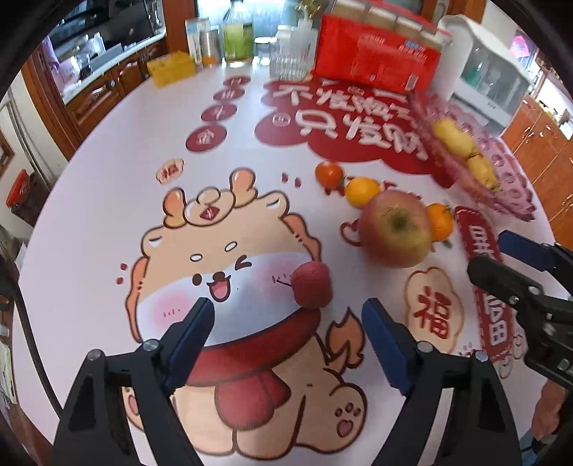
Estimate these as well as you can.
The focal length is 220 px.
Query: More than 300 mm between the camera and the small dark red fruit located at (310,289)? Return a boolean.
Result: false
Query: From this vantage point, how far off is the surface at (107,152) (millimeters)? Leave out the unit.
Result: 244
Query: In terms of distance from the camera, does the surface at (218,61) exceed the surface at (116,285)? Return a boolean.
Result: true
